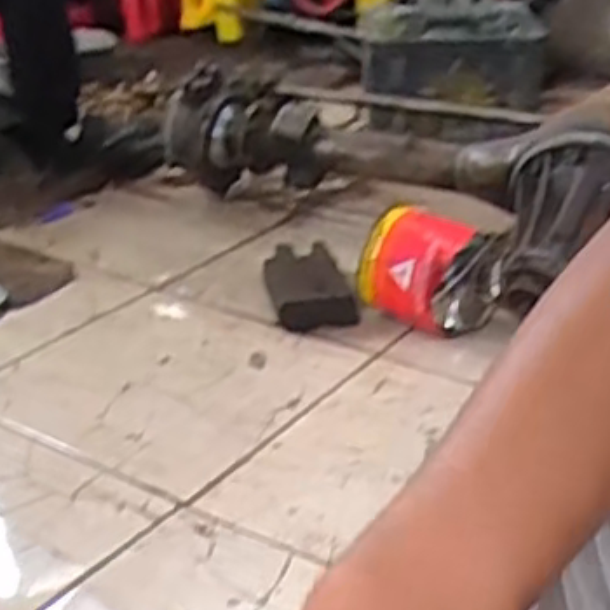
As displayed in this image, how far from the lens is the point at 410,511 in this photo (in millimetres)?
284

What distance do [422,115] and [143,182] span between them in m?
0.522

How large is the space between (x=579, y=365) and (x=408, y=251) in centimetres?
119.7

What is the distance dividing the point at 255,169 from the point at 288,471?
2.692 feet

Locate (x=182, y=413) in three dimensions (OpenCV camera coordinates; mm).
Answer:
(-154, 137, 1265)

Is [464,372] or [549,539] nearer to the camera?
[549,539]

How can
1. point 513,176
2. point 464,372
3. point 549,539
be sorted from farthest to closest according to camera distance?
point 513,176 → point 464,372 → point 549,539

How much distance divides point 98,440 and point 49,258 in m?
0.516

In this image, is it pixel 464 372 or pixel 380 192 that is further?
pixel 380 192

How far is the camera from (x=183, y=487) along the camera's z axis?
1123mm

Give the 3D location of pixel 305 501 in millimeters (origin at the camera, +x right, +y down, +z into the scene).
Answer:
(1, 213, 1085)

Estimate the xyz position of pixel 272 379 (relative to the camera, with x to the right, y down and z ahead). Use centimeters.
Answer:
(-4.2, 9.8, 132.1)

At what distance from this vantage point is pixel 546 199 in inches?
57.52

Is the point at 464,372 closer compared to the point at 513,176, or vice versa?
the point at 464,372

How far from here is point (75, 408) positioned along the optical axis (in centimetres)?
126.1

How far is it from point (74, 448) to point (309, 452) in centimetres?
28.0

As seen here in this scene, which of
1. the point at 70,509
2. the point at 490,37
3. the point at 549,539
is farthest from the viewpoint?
the point at 490,37

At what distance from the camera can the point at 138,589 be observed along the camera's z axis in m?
0.951

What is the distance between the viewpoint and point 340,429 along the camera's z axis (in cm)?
122.1

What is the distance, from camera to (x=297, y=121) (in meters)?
1.637

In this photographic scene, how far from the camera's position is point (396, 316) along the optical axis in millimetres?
1435

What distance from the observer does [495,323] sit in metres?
1.477

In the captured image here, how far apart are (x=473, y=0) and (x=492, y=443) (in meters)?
2.153
